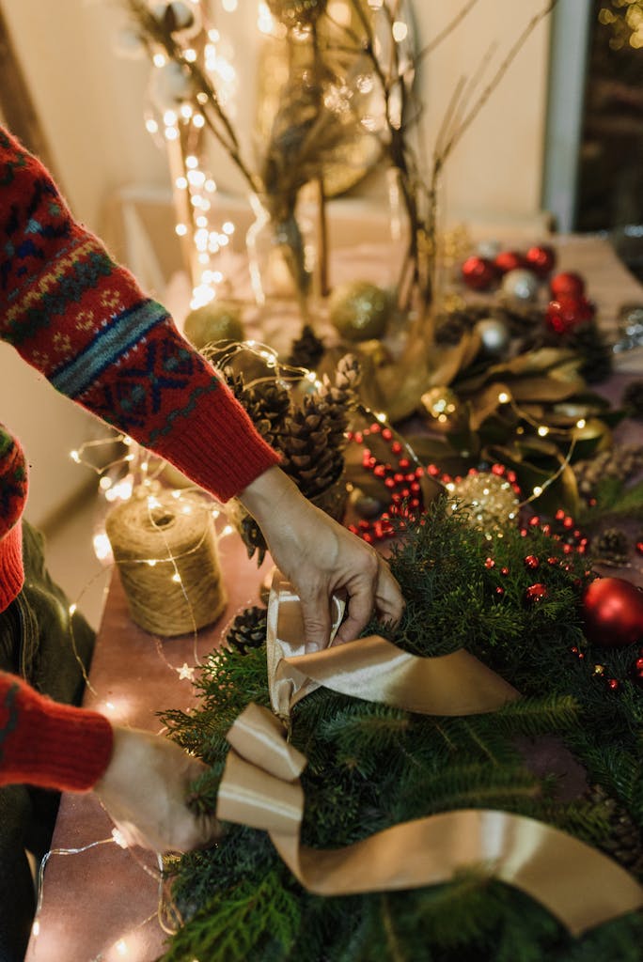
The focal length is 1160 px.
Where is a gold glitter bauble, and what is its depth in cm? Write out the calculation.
Pixel: (486, 500)
Edges: (449, 481), (512, 520)
Span in the image = √((512 - 449)² + (520 - 481)²) = 74 px
Physical span ≈ 7.6 cm
Distance from the camera = focal length × physical span / span in the image = 1160 × 7.6 / 74 = 119.1 cm
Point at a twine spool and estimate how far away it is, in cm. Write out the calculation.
Pixel: (169, 562)
Edges: (145, 490), (189, 631)
Span in the image = √((189 - 145)² + (631 - 490)²) = 148 px
Physical span ≈ 14.6 cm
Distance from the camera = focal length × physical span / span in the image = 1160 × 14.6 / 148 = 114.4 cm
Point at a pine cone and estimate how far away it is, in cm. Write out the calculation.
Pixel: (310, 452)
Edges: (299, 411), (320, 492)
Span in the image = √((320 - 299)² + (492 - 411)²) = 84 px
Physical span ≈ 7.9 cm
Distance from the camera = focal length × physical span / span in the image = 1160 × 7.9 / 84 = 109.1 cm
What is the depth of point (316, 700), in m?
0.954
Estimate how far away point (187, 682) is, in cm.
113.2
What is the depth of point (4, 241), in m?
0.957
